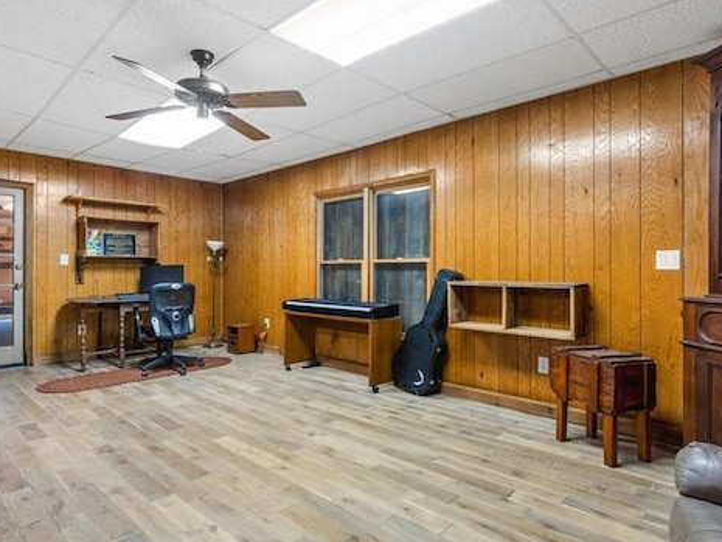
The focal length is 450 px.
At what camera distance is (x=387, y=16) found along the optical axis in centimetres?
244

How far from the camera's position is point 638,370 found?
2661 mm

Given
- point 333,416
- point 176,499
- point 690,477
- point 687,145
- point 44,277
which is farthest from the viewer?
point 44,277

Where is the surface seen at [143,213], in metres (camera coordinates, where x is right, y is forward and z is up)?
(-3.00, 6.15, 0.79)

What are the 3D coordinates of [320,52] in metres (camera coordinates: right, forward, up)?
(-0.25, 2.77, 1.36)

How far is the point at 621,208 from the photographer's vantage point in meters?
3.18

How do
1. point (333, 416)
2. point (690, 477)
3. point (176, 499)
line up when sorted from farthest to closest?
point (333, 416), point (176, 499), point (690, 477)

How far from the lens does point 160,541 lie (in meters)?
1.87

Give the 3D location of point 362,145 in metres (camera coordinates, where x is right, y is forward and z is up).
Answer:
(0.01, 4.87, 1.37)

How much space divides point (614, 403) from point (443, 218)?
2.15 meters

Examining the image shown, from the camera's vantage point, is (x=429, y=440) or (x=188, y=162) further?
(x=188, y=162)

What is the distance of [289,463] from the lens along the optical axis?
2.63 metres

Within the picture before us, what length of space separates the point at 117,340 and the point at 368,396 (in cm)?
368

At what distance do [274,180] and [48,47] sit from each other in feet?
11.3

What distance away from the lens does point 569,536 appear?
75.7 inches

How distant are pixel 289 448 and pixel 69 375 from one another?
323cm

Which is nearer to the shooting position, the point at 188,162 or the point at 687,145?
the point at 687,145

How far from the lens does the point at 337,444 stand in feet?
9.58

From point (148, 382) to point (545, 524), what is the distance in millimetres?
3807

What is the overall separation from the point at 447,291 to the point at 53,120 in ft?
12.6

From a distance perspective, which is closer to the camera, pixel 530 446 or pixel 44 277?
pixel 530 446

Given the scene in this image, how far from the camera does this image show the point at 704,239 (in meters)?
2.83

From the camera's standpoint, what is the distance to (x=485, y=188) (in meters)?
3.90
